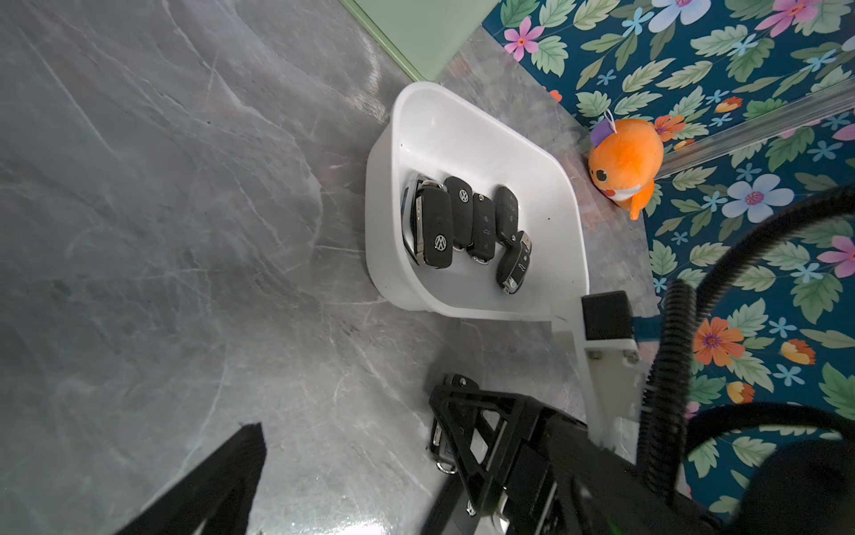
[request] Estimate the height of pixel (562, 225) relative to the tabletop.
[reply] Its height is 1.9in.
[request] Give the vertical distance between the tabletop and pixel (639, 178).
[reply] Its height is 2.9in.
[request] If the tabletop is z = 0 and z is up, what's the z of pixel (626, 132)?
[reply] Its height is 3.0in.
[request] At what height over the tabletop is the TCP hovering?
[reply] The drop is 4.8in.
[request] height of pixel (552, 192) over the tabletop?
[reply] Its height is 1.9in.
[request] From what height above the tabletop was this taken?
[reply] The camera is at 8.1in.
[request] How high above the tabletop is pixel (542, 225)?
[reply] It's 1.1in up.
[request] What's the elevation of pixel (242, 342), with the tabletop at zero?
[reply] Its height is 0.0in.
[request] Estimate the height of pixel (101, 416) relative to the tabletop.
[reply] It's 0.0in up.
